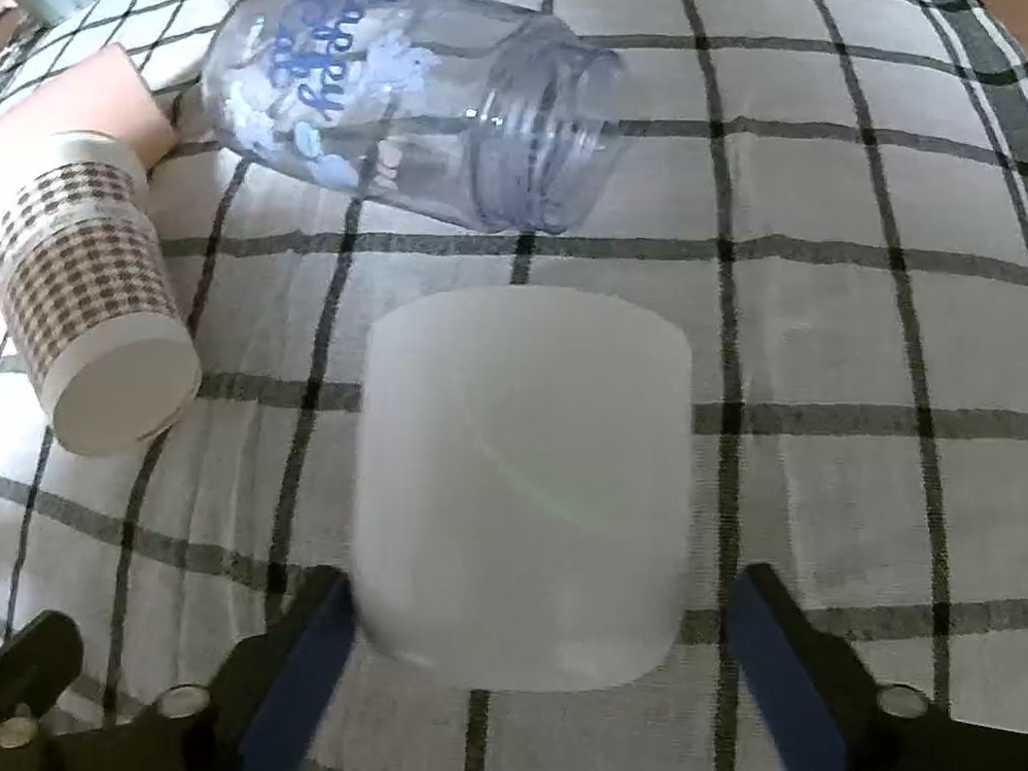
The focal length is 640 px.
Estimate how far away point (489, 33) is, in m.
0.136
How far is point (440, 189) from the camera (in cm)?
15.2
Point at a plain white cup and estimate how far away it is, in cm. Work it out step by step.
Pixel: (520, 482)
Endpoints: (515, 692), (531, 287)
Size in the image = √((531 − 515)² + (692 − 287)²) = 405 px
Physical size ≈ 6.5 cm
Depth = focal length × physical size / size in the image = 640 × 6.5 / 405 = 10.3 cm
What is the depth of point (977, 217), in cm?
17.1
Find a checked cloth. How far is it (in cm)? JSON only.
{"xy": [890, 276], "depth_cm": 16.7}
